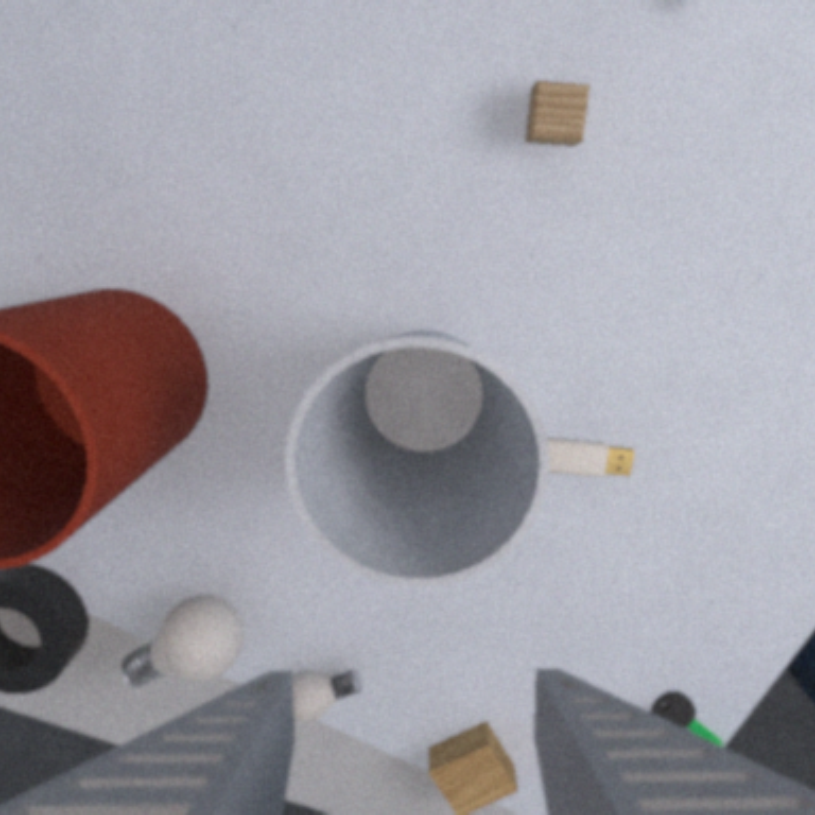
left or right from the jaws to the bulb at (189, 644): Left.
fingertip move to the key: 13 cm right; 15 cm down; 22 cm forward.
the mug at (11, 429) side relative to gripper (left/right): Left.
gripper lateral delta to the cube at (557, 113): 5 cm right.
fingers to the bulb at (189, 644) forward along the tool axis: 19 cm.
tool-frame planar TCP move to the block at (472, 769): 3 cm right; 18 cm down.
